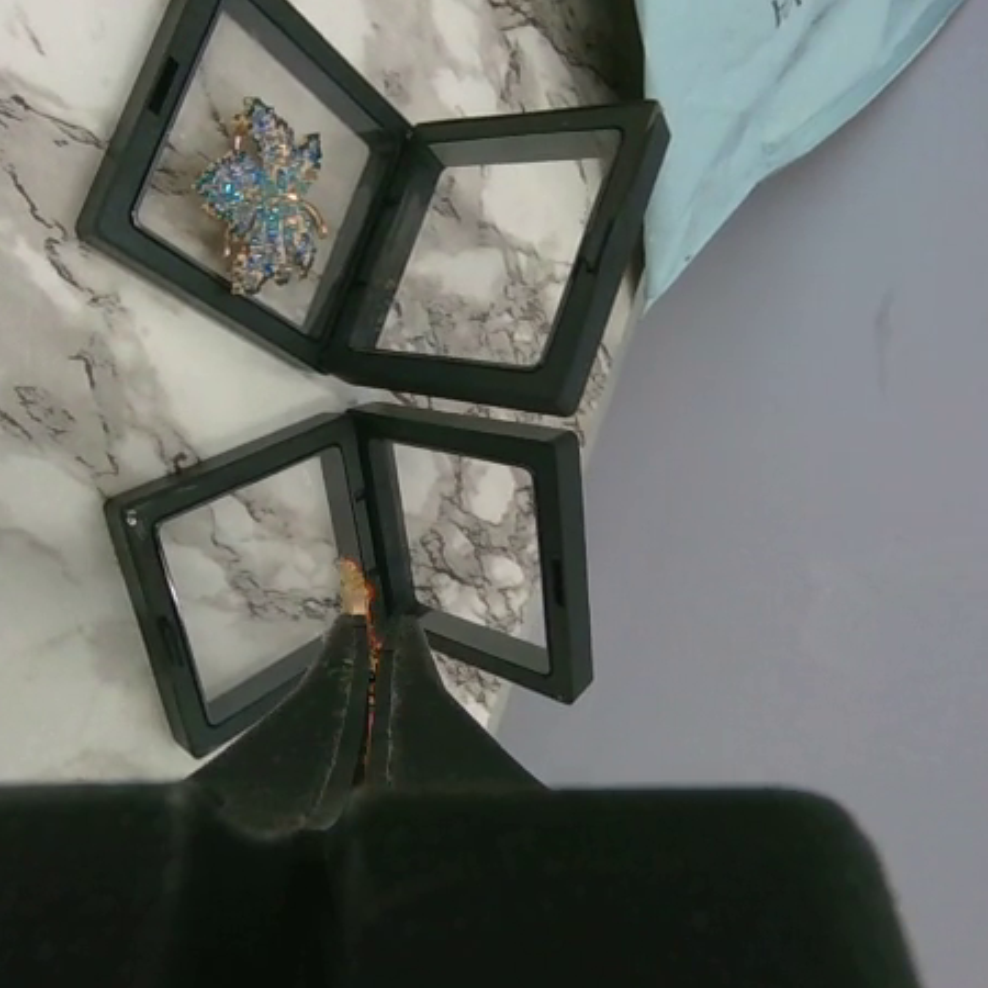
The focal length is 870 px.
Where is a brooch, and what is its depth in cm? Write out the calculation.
Location: (257, 183)
Opposite edges: (251, 97), (265, 279)
Span in the image = √((265 − 251)² + (279 − 97)²) = 183 px
Physical span ≈ 3.8 cm
Distance from the camera = focal length × physical span / span in the image = 870 × 3.8 / 183 = 18.1 cm
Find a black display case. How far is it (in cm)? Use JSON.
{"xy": [394, 161], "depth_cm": 22.2}
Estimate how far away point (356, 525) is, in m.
0.241
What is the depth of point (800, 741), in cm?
30.4
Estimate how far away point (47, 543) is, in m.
0.186
